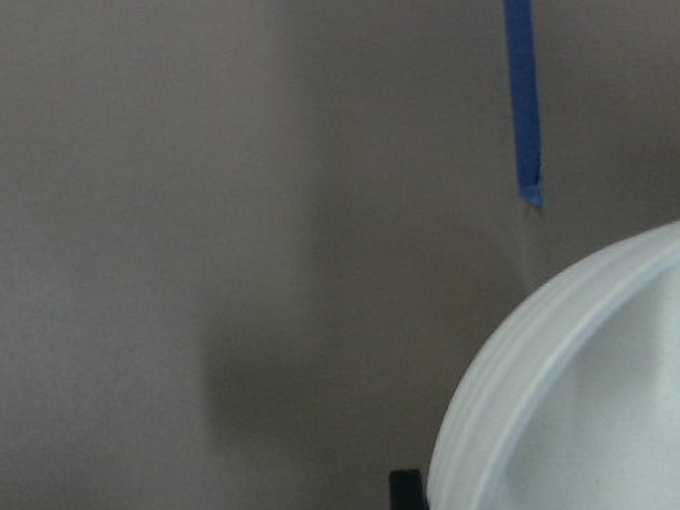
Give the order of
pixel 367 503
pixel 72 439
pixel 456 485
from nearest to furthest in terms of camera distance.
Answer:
pixel 456 485 < pixel 72 439 < pixel 367 503

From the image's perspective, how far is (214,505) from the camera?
185 mm

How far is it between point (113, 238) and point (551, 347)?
11.8 cm

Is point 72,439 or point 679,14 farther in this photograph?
point 679,14

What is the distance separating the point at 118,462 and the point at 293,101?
0.370 ft

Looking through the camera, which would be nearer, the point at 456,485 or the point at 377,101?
the point at 456,485

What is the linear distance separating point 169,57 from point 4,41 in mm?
40

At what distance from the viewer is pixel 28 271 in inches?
6.76

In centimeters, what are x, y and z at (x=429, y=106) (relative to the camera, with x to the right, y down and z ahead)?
(2.7, -4.5, 19.6)

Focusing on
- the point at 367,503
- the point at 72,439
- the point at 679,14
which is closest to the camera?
the point at 72,439

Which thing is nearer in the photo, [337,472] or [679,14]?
[337,472]

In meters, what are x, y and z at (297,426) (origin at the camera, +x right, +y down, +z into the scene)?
(-0.013, 0.051, 0.190)

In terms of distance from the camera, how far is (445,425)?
15.0cm

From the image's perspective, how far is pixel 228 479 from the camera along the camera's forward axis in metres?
0.186

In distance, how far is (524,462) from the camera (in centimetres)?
17.6

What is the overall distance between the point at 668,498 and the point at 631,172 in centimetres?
10.6

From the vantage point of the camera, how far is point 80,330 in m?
0.175

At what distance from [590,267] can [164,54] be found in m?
0.124

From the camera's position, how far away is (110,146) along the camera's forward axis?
6.90 inches

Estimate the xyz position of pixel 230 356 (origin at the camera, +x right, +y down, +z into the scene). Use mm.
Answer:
(-32, 29, 184)

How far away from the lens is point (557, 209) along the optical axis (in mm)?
208

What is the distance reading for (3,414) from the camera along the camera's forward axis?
0.562 ft

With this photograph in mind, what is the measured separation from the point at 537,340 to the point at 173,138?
111 millimetres
